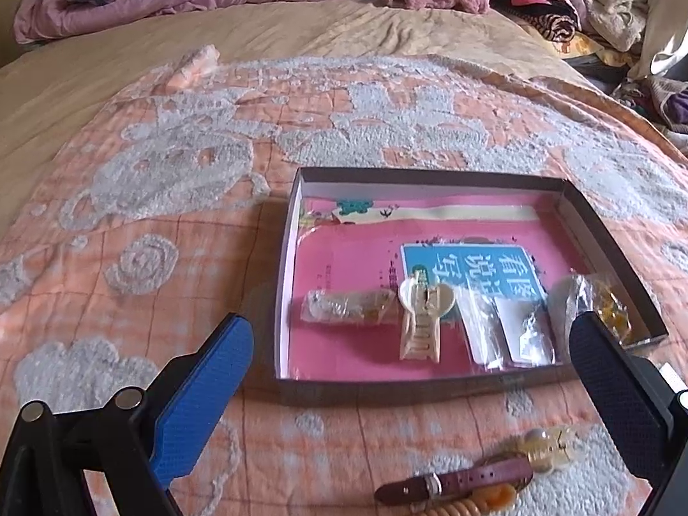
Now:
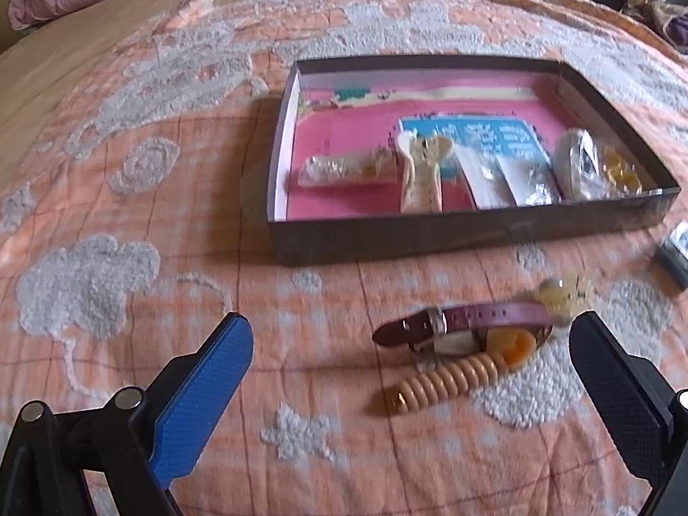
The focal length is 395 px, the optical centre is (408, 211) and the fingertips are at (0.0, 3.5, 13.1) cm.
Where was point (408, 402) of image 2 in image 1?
out of view
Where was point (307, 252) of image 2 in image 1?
[310, 397]
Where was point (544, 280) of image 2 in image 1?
[529, 430]
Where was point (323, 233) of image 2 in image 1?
[325, 384]
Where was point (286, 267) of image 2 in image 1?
[289, 408]
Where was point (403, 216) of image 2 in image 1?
[403, 379]
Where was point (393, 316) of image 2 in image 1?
[391, 466]
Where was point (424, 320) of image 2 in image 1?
[421, 485]
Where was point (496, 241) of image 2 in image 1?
[488, 391]
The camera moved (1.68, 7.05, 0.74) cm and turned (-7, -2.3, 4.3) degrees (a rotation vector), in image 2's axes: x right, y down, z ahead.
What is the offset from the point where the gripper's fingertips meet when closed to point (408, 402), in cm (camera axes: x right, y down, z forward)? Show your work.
Same point in image 1: out of view, so can't triangulate
Depth ≈ 18.2 cm
Right of the camera ≈ 0.0 cm
Down from the camera ≈ 9.6 cm
Offset = (right, down, depth) − fingertips = (0.0, 9.6, 18.2) − (0.0, 3.5, 13.1) = (0.0, 6.1, 5.1) cm
If I closed now, would that point be between the fingertips? no
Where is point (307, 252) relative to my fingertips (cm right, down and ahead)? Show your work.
Same point in image 1: (310, 397)
Lens distortion: too large to triangulate
Depth ≈ 23.1 cm
Right of the camera = (x − centre x) × depth / focal length = (307 − 408) × 23.1 / 395 = -5.9 cm
Down from the camera = (y − centre y) × depth / focal length = (252 − 211) × 23.1 / 395 = 2.4 cm
Offset = (right, down, depth) − fingertips = (-5.9, 2.4, 23.1) − (0.0, 3.5, 13.1) = (-5.9, -1.1, 10.0) cm
If I closed now, would that point be between the fingertips? no
